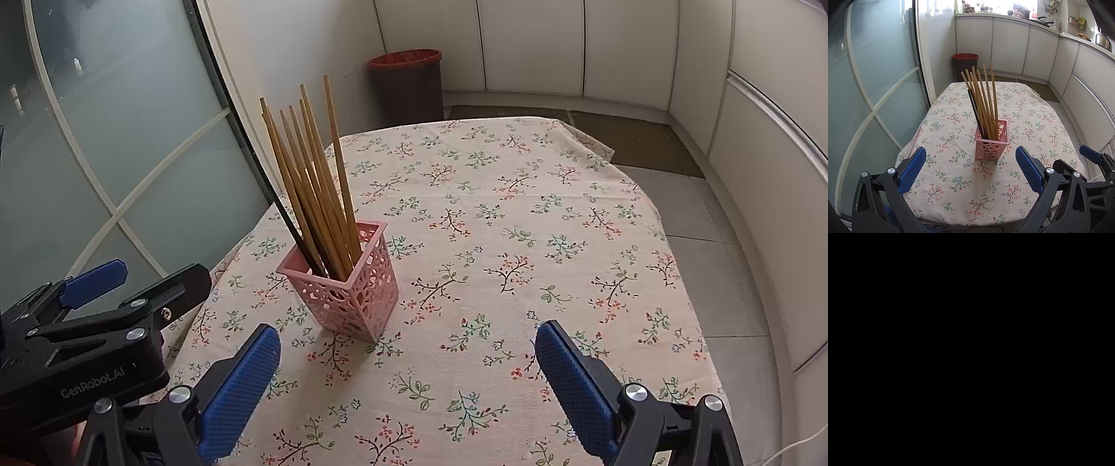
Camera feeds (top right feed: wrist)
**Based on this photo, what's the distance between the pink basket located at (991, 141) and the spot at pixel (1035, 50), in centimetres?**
127.1

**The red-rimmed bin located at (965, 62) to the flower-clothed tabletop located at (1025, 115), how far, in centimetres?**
76.5

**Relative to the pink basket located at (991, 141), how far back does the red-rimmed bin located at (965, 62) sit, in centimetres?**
70.7

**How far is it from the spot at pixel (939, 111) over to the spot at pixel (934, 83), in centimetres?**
38.7

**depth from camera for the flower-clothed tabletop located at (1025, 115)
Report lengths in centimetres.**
43.4

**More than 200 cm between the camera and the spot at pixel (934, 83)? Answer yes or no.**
no

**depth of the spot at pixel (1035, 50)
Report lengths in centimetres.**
93.2

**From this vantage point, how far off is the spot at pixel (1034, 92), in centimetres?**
61.4

